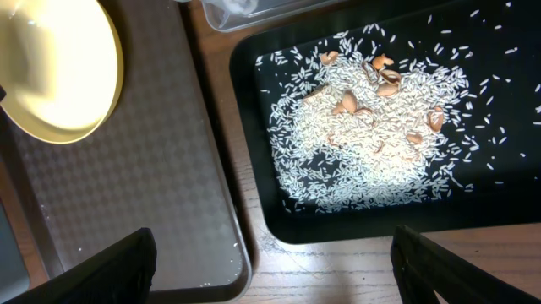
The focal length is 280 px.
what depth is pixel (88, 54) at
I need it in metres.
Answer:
0.305
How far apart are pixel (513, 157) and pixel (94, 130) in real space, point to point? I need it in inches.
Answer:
16.8
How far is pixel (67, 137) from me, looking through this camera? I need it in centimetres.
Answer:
32.7
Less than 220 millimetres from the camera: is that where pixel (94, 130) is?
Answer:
No
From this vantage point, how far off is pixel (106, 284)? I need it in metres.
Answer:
0.069
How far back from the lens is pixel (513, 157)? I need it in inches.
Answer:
9.0
